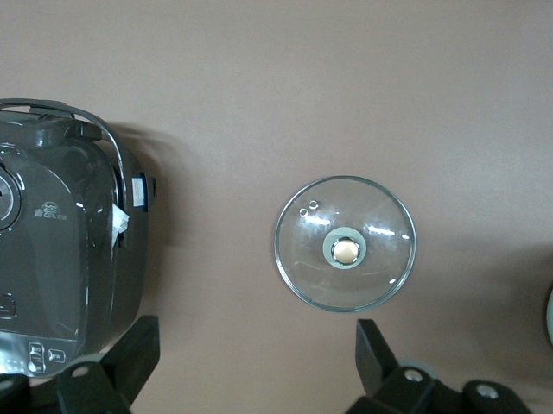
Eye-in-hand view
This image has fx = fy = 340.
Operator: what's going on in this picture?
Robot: a round glass lid lies on a plain beige surface next to a dark rice cooker-like appliance, with black gripper fingers at the bottom edge.
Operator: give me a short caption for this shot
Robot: glass lid beside a dark kitchen appliance
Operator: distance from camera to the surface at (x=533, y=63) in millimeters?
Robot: 535 millimeters.
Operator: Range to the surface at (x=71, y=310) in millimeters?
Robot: 431 millimeters.
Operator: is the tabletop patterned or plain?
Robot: plain, no pattern
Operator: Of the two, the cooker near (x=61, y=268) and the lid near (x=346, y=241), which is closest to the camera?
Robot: The cooker.
